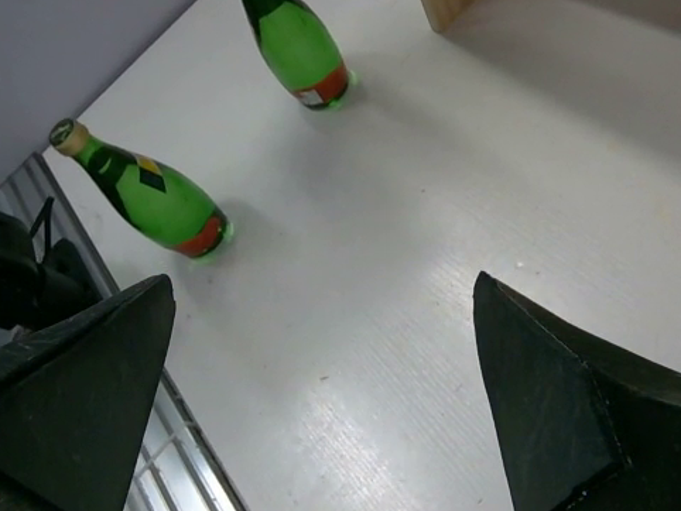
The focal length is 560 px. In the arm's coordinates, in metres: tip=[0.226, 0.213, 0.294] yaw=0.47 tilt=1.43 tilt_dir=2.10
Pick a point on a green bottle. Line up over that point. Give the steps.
Green bottle: pixel (157, 199)
Where the gripper would land: (508, 445)
Error right in the image: about -0.253 m
Error up in the image: about 0.202 m
Image right, in the arm's axes = (cos(yaw), sin(yaw)) = (cos(0.47), sin(0.47)) = (0.892, 0.453)
Image up, in the arm's axes = (-sin(yaw), cos(yaw)) = (-0.453, 0.892)
Move = error right * image right + error up * image up = -0.253 * (0.892, 0.453) + 0.202 * (-0.453, 0.892) = (-0.317, 0.066) m
Goal = tip + move = (0.226, 0.213) + (-0.317, 0.066) = (-0.091, 0.279) m
Distance to move = sqrt((-0.317)^2 + 0.066^2) = 0.324 m
Lined up before moving (within 0.02 m)? 0.324 >= 0.02, so no
